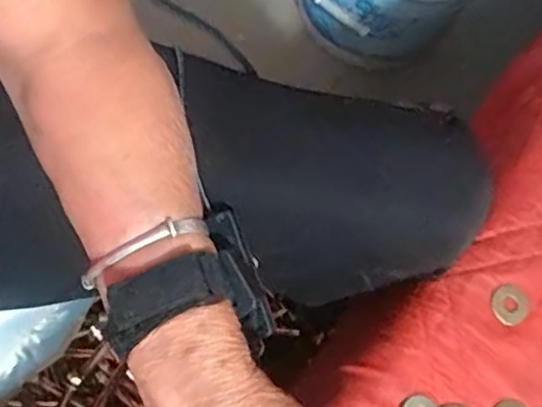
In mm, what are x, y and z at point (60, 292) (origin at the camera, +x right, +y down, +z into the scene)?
(-152, 64, 445)

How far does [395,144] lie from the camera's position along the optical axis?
1.168 feet

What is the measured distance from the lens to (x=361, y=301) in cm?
45.6

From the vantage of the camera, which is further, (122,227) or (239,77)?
(239,77)

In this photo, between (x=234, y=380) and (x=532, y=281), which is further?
(x=532, y=281)

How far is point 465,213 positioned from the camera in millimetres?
336

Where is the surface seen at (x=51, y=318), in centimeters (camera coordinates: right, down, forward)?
(-16.9, 8.8, 47.6)

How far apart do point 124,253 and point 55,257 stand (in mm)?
166

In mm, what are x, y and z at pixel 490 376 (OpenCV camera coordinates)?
(123, 97, 363)

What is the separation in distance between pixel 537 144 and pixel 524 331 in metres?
0.120

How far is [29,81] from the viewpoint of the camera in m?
0.316

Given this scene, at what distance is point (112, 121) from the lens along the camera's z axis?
0.313 meters

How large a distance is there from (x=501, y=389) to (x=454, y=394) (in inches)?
1.08

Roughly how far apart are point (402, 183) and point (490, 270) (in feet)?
0.261

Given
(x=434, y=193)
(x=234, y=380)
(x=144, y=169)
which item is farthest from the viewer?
(x=434, y=193)

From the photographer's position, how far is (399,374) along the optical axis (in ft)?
1.174

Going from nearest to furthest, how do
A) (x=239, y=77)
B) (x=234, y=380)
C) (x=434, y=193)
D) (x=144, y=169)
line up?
(x=234, y=380), (x=144, y=169), (x=434, y=193), (x=239, y=77)

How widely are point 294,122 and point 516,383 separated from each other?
19.3 cm

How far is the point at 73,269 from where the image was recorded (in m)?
0.447

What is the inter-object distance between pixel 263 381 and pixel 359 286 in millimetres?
110

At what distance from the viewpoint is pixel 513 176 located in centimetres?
39.9

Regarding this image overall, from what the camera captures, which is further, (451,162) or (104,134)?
(451,162)

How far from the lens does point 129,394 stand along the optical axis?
545 mm
